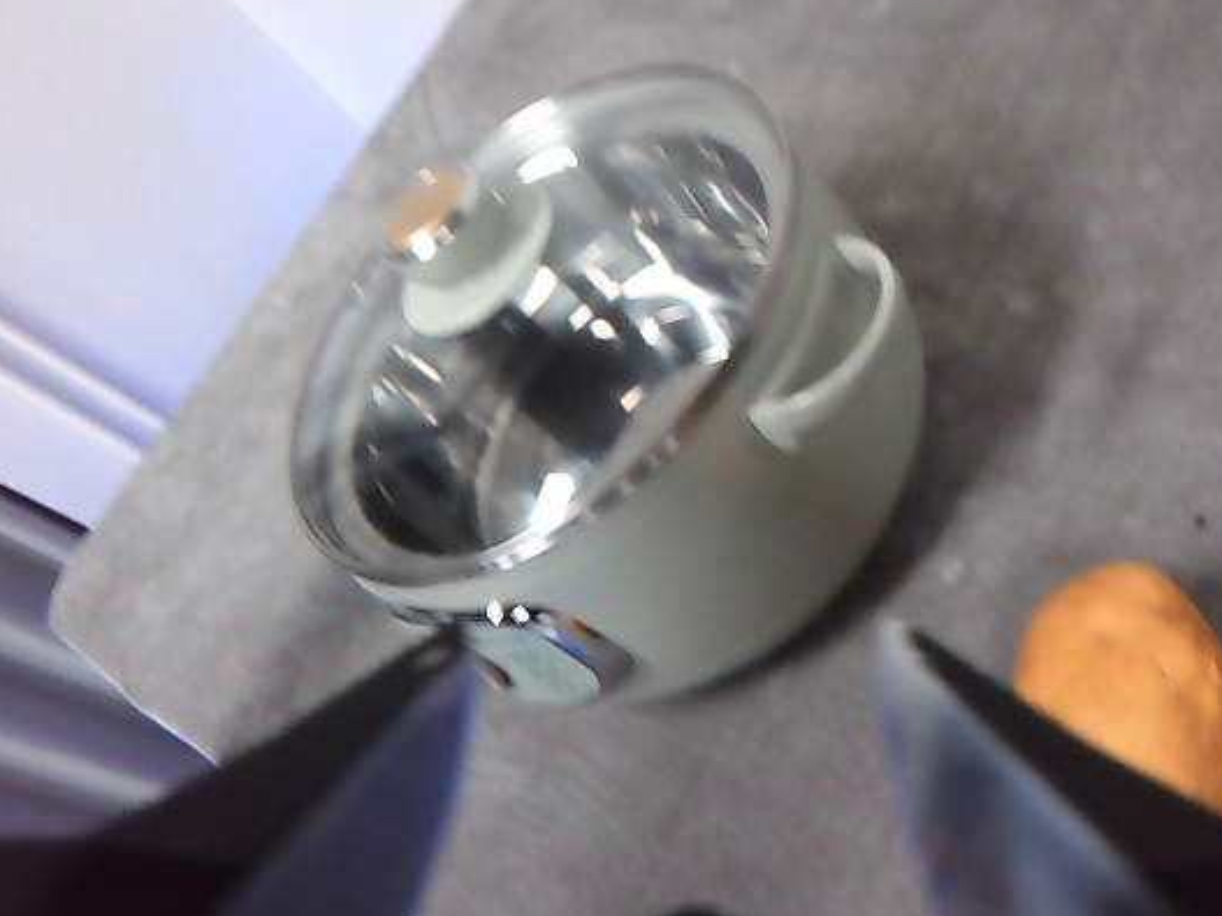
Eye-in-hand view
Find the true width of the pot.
Approx. 0.21 metres.

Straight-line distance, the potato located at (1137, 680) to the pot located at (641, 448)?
Approx. 0.16 metres.

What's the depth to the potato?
Approx. 0.29 metres.

